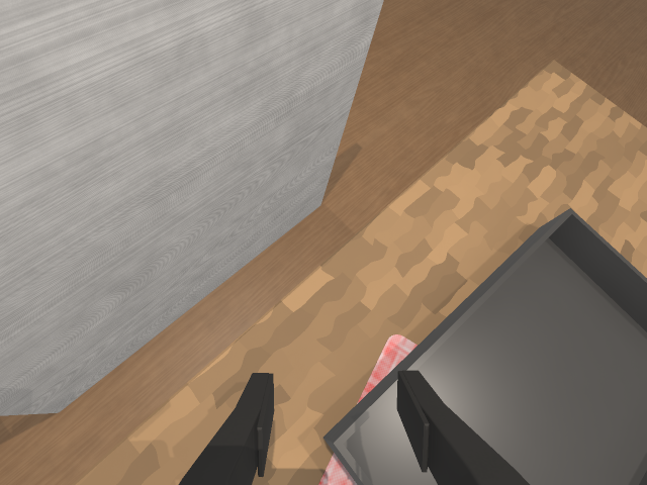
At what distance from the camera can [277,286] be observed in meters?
1.17

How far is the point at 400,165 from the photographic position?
145.8 centimetres

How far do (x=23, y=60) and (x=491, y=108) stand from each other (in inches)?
70.49

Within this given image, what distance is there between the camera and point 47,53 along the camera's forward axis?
1.049 ft

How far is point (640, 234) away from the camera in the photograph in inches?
15.68

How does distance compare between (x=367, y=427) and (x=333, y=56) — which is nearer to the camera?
(x=367, y=427)

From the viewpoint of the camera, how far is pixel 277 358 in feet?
0.93

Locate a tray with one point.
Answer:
(529,370)

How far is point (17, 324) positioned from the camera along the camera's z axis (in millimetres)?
561

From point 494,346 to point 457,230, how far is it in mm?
114

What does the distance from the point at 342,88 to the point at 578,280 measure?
60.0cm

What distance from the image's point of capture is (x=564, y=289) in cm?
34.9

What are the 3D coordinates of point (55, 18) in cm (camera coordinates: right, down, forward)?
(-22.9, -19.1, 30.5)

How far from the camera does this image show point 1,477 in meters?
0.87

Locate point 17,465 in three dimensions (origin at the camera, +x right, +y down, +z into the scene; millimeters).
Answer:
(-753, 549, 883)

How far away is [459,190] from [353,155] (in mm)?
1098

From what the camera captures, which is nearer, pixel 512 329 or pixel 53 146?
pixel 512 329

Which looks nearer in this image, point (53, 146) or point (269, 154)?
point (53, 146)
